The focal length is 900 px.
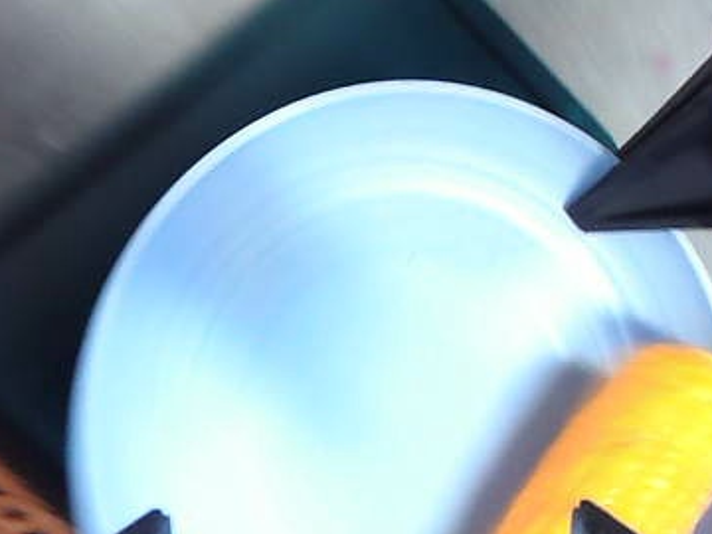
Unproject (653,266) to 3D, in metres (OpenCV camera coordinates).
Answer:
(0.098, 0.000, 0.295)

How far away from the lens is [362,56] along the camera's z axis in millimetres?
400

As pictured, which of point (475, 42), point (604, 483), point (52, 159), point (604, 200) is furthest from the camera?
point (475, 42)

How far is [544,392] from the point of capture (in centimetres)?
31.1

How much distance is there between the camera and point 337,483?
27.9 centimetres

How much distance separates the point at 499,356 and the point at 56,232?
180mm

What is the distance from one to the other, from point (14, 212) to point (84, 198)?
2.6 cm

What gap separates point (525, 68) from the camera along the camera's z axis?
1.348 ft

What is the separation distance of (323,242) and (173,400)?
71 mm

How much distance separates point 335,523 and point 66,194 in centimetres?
17.6

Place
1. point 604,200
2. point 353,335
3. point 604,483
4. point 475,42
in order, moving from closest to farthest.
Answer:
point 604,483 < point 604,200 < point 353,335 < point 475,42

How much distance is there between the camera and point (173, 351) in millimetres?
277

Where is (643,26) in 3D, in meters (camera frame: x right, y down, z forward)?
(0.137, -0.114, 0.433)

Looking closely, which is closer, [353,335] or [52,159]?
[353,335]

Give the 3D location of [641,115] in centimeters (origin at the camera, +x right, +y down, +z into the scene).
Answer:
(13.3, -7.0, 42.0)

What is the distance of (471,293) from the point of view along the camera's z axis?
31.0 centimetres

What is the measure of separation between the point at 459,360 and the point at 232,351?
76 millimetres

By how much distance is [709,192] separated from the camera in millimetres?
259

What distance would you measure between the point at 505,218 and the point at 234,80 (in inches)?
5.67

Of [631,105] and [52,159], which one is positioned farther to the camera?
[631,105]

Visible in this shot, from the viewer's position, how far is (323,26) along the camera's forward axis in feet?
1.31

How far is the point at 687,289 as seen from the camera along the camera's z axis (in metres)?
0.29
